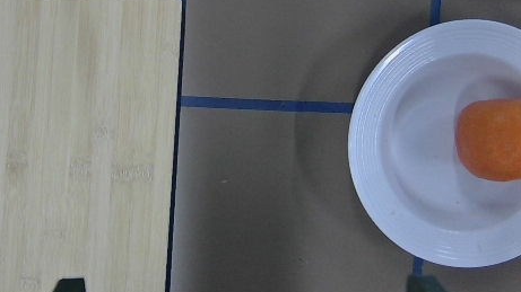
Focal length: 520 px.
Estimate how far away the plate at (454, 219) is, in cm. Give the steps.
Actual size ≈ 21.8 cm
Edges: (453, 21), (453, 265)
Apparent size = 265 - 21 = 244 px
Depth = focal length × actual size / apparent size = 520 × 21.8 / 244 = 46.5 cm
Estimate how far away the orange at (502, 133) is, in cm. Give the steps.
Actual size ≈ 6.9 cm
Edges: (502, 99), (502, 180)
Apparent size = 180 - 99 = 81 px
Depth = focal length × actual size / apparent size = 520 × 6.9 / 81 = 44.3 cm
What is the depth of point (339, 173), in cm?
49.6
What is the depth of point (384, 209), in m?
0.467
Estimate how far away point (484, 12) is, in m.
0.495
